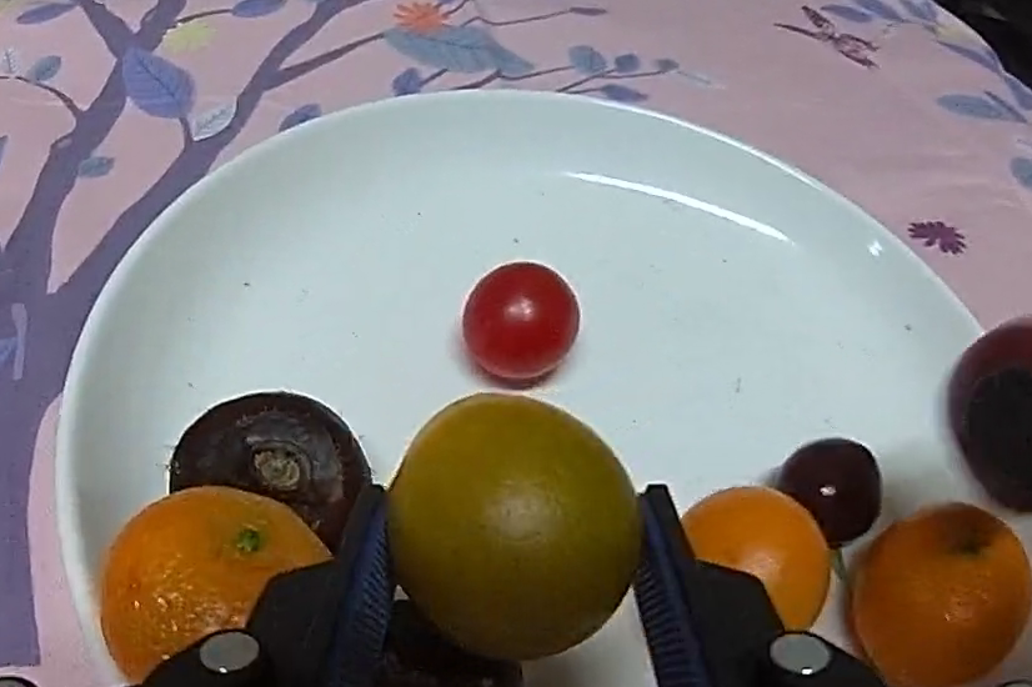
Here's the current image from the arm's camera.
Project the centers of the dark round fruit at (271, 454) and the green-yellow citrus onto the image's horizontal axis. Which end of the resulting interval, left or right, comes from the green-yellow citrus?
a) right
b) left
a) right
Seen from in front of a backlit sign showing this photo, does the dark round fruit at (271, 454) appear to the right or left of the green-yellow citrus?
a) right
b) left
b) left
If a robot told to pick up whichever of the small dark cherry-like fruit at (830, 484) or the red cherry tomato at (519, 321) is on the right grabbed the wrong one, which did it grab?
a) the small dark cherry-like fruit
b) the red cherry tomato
b) the red cherry tomato
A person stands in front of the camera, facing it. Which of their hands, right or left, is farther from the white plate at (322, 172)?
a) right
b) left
b) left
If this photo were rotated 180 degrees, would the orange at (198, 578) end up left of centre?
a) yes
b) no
b) no
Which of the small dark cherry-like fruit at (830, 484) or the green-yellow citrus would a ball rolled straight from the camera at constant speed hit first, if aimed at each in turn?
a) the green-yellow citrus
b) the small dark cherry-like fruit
a) the green-yellow citrus
